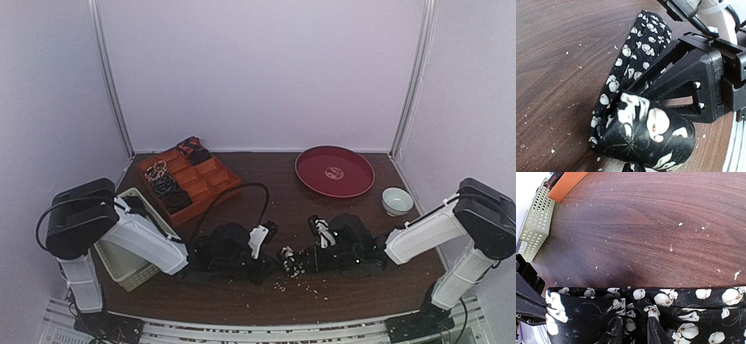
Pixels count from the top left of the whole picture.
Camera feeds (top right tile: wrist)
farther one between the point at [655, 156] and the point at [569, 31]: The point at [569, 31]
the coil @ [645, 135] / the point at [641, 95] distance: 4.8 cm
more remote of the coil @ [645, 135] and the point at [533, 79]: The point at [533, 79]
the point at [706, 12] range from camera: 9.2 cm
